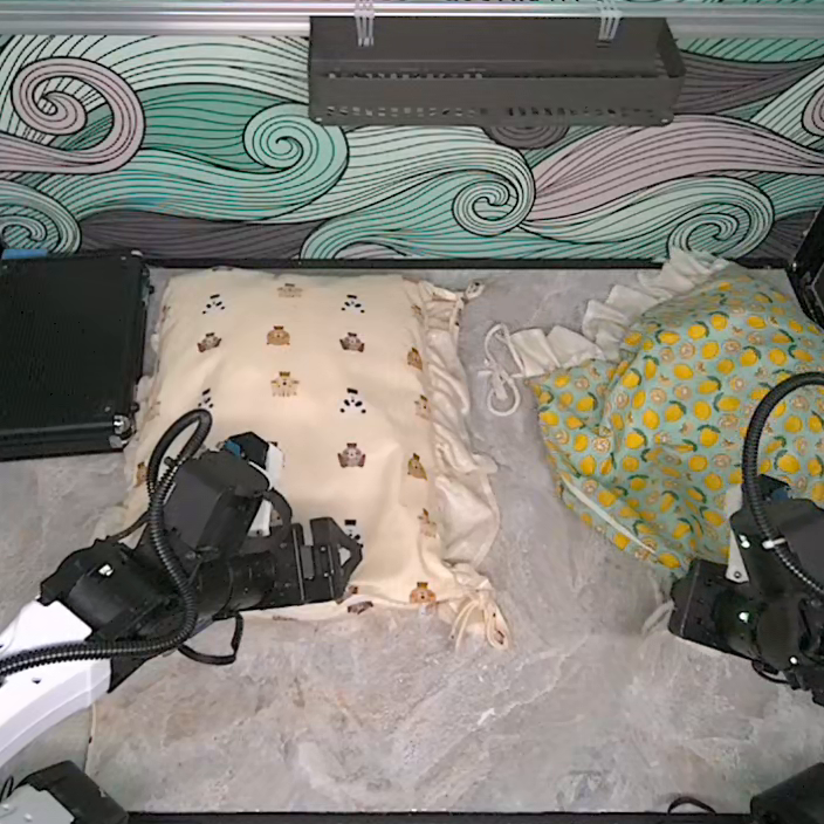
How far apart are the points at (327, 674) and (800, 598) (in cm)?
47.5
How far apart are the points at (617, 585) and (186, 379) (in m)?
0.528
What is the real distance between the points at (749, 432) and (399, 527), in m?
0.385
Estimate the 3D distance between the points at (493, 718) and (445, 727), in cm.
4.9
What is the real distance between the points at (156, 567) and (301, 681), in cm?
32.7
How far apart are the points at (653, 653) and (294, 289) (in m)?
0.569
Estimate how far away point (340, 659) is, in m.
0.873
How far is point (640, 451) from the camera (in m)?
0.982
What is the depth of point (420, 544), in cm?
87.5
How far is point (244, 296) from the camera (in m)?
1.037
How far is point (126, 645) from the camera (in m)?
0.538
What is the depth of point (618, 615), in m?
0.903
